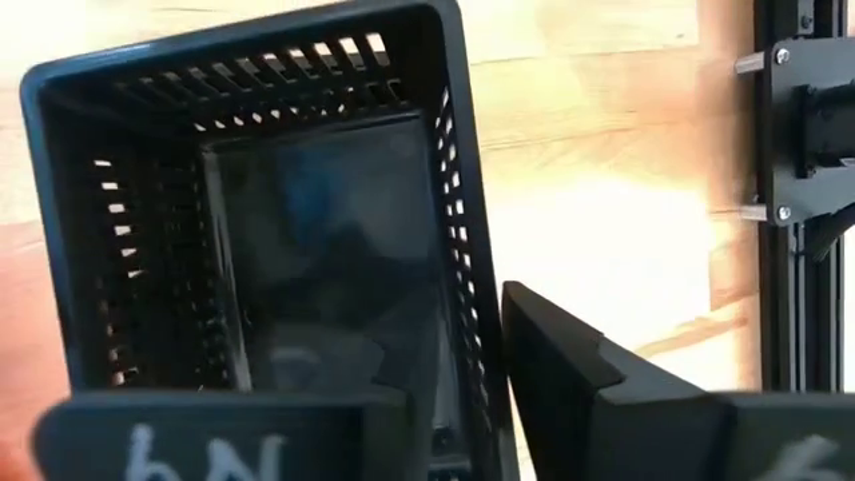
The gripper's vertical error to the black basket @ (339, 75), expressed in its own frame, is 6 cm up.
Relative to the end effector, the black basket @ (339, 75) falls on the left.
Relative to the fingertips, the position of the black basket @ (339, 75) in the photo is higher.
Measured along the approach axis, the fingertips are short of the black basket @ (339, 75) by 5 cm.
